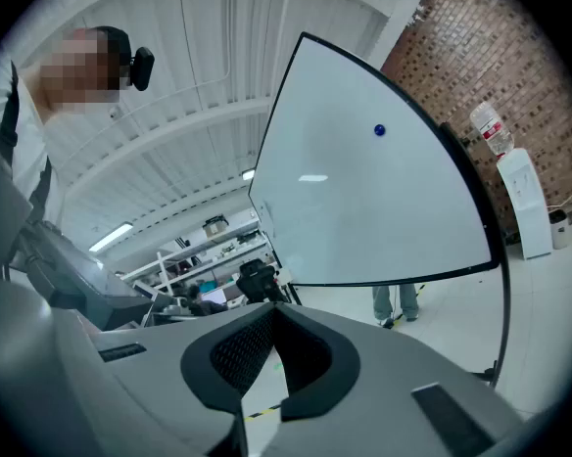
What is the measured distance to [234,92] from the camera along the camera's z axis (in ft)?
4.355

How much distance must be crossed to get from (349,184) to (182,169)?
8.562 ft

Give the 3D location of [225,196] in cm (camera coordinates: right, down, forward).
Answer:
(-146.4, -79.1, 336.3)

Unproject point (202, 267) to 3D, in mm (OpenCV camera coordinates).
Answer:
(-1532, 730, 2421)

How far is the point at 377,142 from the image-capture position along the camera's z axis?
0.336m

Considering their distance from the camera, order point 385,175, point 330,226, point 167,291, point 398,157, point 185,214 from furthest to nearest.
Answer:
point 185,214, point 167,291, point 330,226, point 385,175, point 398,157

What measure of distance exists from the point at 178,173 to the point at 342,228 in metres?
2.681

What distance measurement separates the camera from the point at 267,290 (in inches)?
73.71

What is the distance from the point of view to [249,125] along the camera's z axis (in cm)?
192.3

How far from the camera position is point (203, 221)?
10.492 feet

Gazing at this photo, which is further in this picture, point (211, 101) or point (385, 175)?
point (211, 101)

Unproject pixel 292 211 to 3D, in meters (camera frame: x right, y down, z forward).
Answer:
(0.036, -0.093, 0.820)

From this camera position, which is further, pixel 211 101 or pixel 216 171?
pixel 216 171

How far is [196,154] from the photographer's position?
1907 mm

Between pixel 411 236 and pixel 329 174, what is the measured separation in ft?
1.115

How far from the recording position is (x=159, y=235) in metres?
2.826

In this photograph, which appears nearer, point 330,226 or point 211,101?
point 330,226

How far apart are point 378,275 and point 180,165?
2752mm

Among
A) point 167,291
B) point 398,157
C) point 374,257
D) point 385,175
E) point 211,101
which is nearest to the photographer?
point 398,157

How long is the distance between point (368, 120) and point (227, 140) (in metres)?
2.287

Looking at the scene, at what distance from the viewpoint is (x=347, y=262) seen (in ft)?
1.946

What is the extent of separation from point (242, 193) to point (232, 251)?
153.9 centimetres

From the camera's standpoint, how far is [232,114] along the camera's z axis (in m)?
1.490
